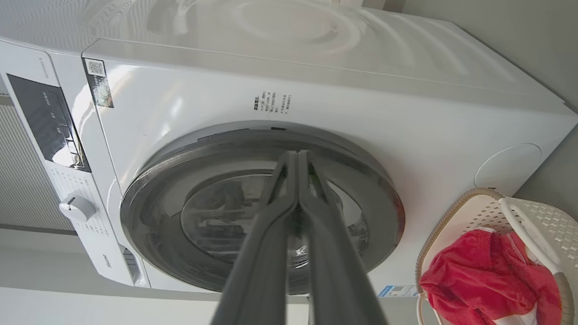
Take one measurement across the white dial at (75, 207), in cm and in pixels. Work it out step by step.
Actual size ≈ 5.6 cm
Endpoints: (65, 197), (88, 219)
Size in the image = √((88 − 65)² + (219 − 197)²) = 32 px
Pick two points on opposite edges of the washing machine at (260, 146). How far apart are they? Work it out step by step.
Actual size ≈ 83.8 cm
Endpoints: (17, 111), (520, 185)
Size in the image = √((520 − 17)² + (185 − 111)²) = 508 px
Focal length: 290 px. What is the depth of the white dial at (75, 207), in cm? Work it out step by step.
Depth = focal length × actual size ÷ size in the image = 290 × 5.6 ÷ 32 = 50.8 cm
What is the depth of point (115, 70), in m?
0.362
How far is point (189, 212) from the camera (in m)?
0.530
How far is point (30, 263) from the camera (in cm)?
242.2
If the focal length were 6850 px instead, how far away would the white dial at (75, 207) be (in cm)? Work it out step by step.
Depth = focal length × actual size ÷ size in the image = 6850 × 5.6 ÷ 32 = 1198.8 cm
